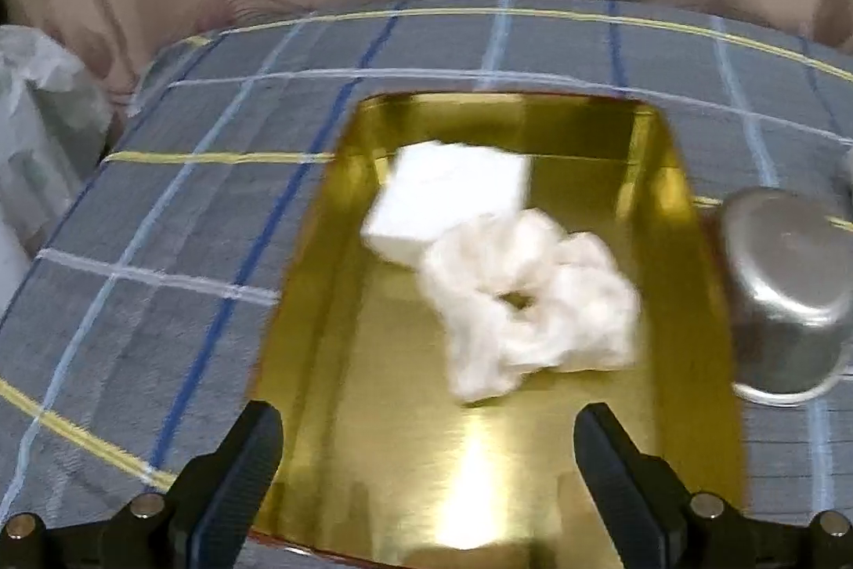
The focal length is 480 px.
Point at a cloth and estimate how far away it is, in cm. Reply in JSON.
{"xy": [580, 315], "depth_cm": 17.8}
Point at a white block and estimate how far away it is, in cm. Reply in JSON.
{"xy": [436, 188], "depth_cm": 23.8}
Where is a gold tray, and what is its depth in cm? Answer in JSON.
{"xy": [397, 478], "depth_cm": 18.2}
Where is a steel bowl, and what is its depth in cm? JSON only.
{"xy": [789, 269], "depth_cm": 17.3}
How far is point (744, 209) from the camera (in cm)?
19.6
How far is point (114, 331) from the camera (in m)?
0.240
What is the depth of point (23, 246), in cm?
54.9
